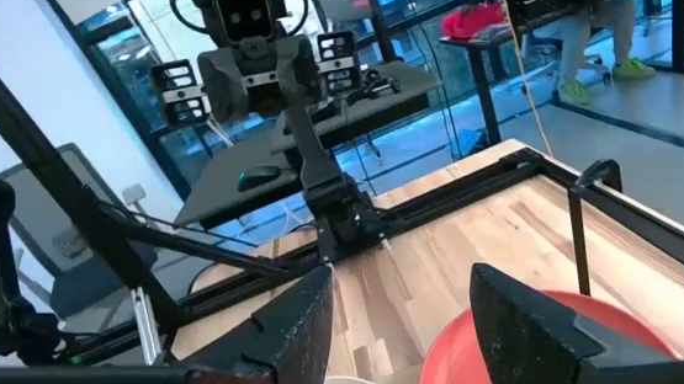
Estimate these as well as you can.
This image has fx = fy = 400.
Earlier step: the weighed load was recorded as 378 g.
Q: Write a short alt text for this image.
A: A tilted view from a robot's gripper over a wooden table in an office-like room.
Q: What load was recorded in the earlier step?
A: 378 g
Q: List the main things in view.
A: Gripper fingers, red plate, wooden tabletop, black frame, robot arm, desks, computer mouse, chair, windows
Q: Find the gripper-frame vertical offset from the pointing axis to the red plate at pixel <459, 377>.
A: 8.3in down
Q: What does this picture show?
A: It shows two dark gripper fingers above a wooden tabletop with a red plate, with a black metal frame, another robot arm and desks behind.
